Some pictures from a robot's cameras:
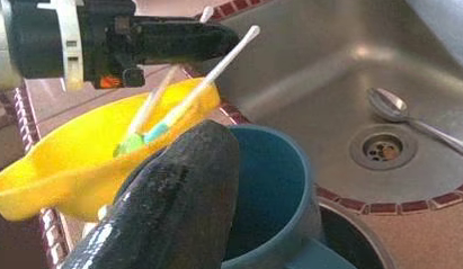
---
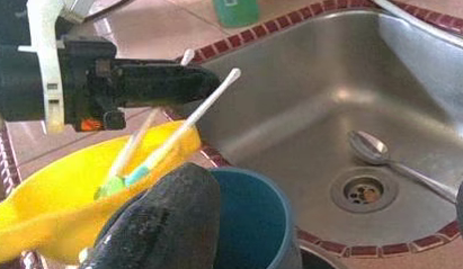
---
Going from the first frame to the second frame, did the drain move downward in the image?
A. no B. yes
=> B
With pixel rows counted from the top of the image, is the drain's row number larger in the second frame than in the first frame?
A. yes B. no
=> A
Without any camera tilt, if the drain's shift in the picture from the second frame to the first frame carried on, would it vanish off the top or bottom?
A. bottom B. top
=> B
